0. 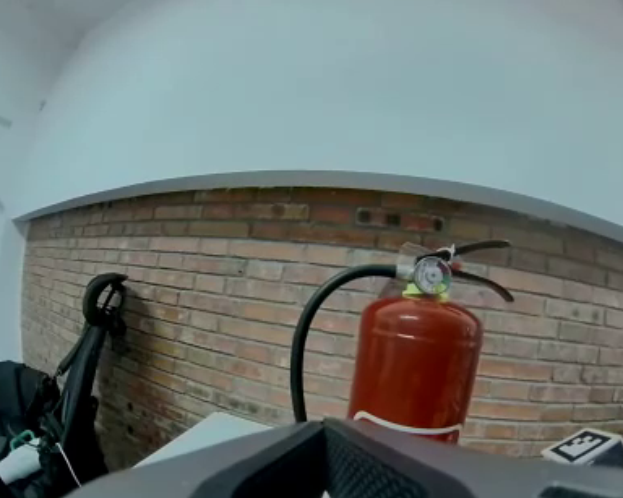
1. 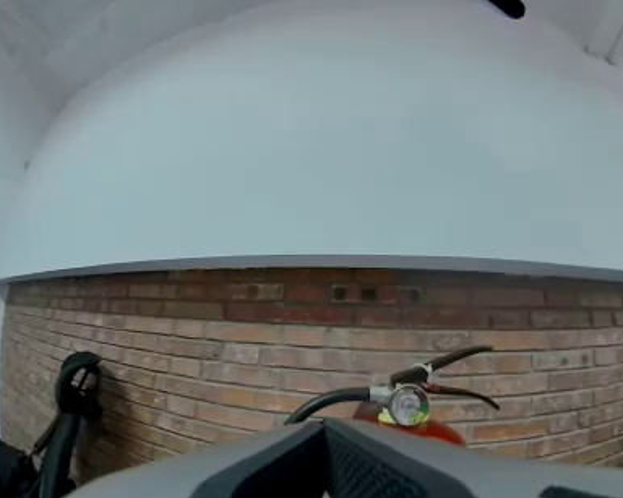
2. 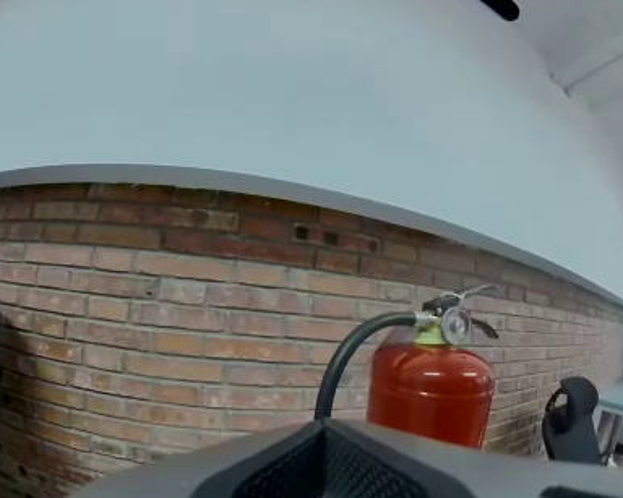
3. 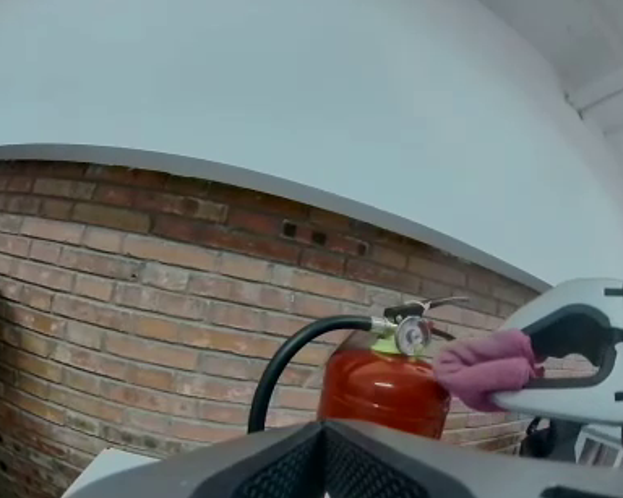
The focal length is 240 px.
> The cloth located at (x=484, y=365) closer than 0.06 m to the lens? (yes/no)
No
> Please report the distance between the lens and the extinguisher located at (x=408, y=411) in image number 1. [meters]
0.170
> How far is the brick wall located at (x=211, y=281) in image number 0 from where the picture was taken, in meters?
0.730
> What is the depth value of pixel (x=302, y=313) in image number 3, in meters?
0.577
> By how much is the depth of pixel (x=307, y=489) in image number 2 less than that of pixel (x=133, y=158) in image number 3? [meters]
0.388
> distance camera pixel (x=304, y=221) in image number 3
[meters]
0.624
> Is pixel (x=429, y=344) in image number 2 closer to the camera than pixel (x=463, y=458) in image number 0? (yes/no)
No
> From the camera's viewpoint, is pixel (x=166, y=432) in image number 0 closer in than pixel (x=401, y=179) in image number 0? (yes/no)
No
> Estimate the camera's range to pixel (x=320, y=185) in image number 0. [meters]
0.641
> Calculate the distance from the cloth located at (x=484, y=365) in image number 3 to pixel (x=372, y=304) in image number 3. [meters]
0.504
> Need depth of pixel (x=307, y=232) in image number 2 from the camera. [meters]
0.617
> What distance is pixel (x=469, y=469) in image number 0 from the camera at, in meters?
0.047
